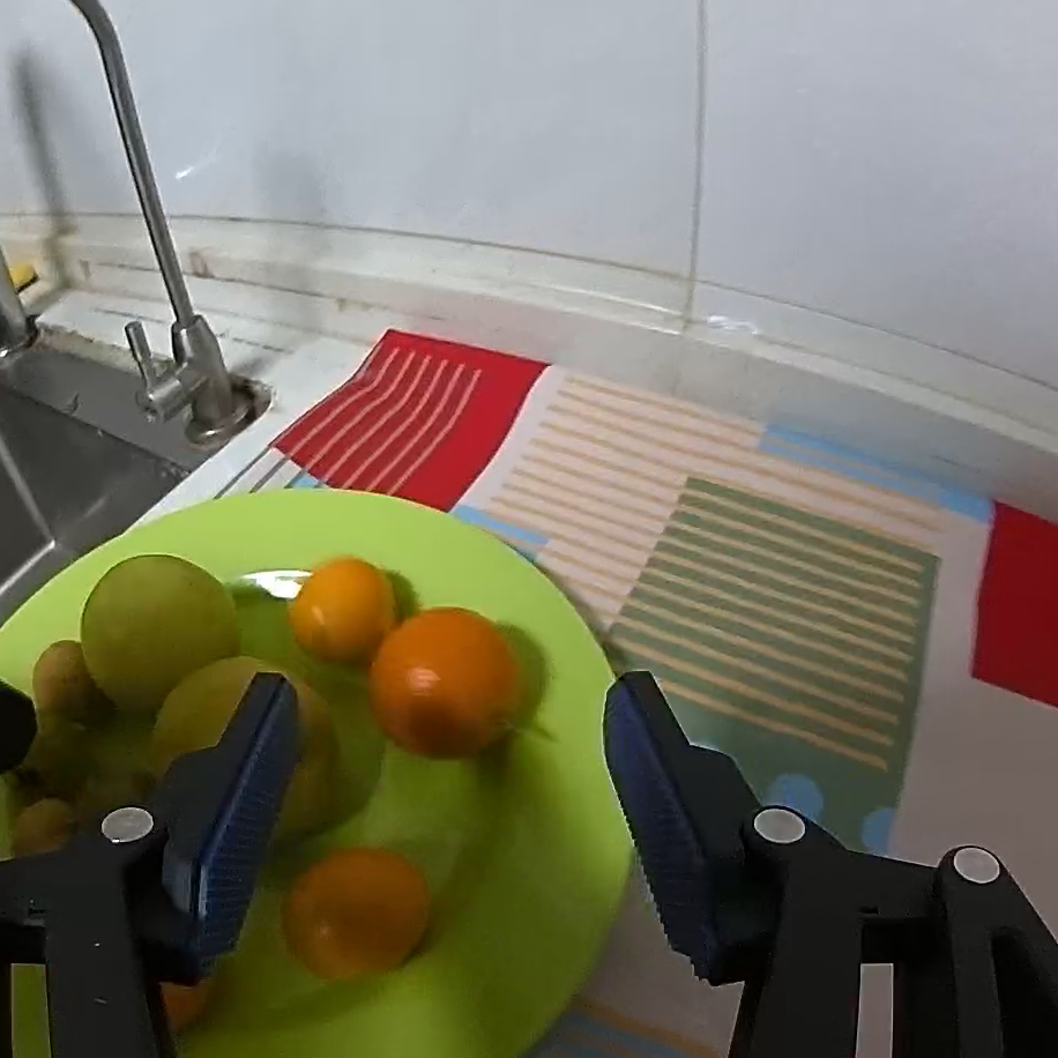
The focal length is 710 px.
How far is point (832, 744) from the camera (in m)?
0.186
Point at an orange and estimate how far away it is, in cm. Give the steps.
Pixel: (441, 682)
Endpoints: (372, 707), (522, 660)
Apparent size = sqrt((522 - 372)^2 + (707 - 660)^2) = 157 px
Real size: about 4.1 cm
Distance = focal length * real size / apparent size = 710 * 4.1 / 157 = 18.5 cm
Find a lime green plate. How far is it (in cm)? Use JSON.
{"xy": [533, 602], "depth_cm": 21.6}
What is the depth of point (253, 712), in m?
0.102
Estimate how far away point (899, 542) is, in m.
0.234
